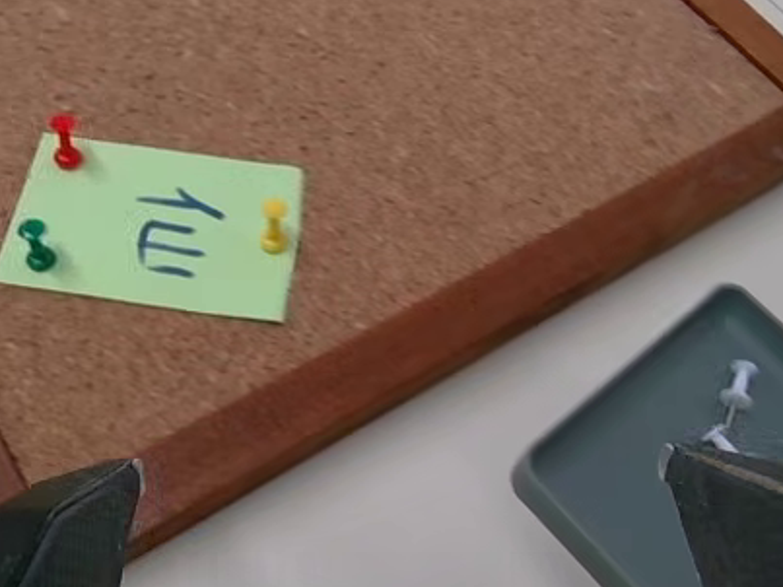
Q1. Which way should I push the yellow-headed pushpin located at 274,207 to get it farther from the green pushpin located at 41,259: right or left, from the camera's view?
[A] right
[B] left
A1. [A] right

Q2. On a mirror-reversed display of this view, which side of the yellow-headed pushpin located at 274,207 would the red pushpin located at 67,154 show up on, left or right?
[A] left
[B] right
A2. [B] right

